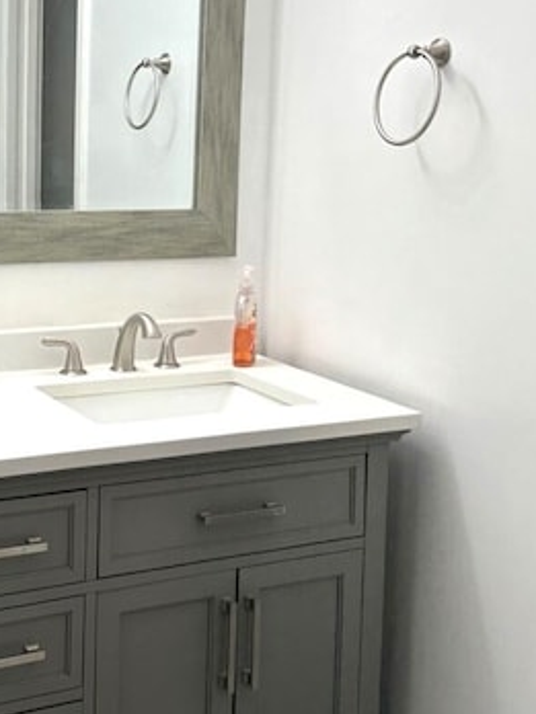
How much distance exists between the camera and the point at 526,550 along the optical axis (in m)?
2.24

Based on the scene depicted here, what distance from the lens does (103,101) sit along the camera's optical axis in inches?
103

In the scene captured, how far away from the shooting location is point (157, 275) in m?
2.74

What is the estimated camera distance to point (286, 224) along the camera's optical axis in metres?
2.80

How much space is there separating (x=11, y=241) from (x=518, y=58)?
1007 mm

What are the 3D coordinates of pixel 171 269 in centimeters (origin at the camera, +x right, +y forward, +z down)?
(-20, 275, -18)

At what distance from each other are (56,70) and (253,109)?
47cm

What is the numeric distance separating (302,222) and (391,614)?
2.62 feet

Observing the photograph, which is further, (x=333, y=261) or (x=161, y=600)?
(x=333, y=261)

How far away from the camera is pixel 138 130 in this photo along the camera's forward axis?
2657 mm

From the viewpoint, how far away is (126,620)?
2.16m

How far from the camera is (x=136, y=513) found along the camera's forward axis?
214cm

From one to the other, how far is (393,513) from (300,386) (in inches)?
11.5

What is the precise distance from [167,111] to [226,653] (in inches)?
43.1

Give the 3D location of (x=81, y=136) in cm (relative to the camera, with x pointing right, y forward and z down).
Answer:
(-37, 259, -44)

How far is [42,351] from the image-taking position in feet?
8.52

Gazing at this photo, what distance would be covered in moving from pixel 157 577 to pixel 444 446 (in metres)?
0.58

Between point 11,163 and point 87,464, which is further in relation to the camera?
point 11,163

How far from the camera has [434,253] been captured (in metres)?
2.39

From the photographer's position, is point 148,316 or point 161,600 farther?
point 148,316

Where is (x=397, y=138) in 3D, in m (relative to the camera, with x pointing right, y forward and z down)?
(0.24, 2.47, -0.41)
